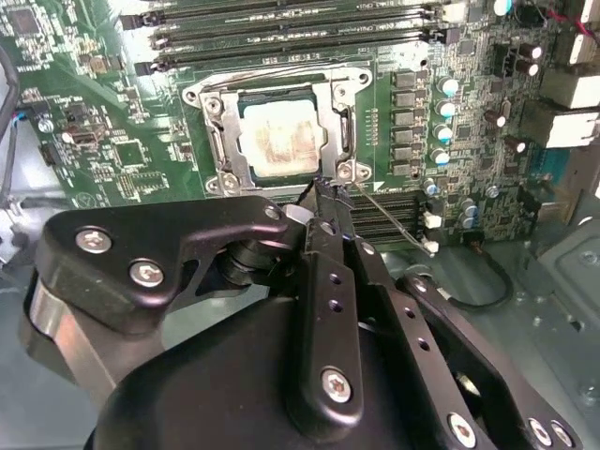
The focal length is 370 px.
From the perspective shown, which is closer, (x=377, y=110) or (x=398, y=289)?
(x=398, y=289)

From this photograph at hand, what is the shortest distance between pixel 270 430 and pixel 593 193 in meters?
0.218

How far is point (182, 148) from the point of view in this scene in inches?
8.63

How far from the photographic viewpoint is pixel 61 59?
19.3 cm

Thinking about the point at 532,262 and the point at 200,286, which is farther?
the point at 532,262

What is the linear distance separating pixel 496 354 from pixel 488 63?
162 mm

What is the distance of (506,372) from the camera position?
9.0 cm

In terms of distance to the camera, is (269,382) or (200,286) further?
(200,286)

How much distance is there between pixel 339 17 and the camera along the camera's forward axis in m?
0.181

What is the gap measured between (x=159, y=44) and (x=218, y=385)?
0.179 metres

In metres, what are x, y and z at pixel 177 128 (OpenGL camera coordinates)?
(-0.069, 0.054, -0.213)

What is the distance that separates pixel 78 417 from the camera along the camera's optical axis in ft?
0.593

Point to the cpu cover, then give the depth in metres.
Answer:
[217,141], 0.211 metres

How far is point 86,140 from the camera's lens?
0.204m

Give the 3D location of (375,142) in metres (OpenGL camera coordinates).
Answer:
(0.045, 0.048, -0.218)

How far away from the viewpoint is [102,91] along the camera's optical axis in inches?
7.94

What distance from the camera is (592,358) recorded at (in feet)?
0.549
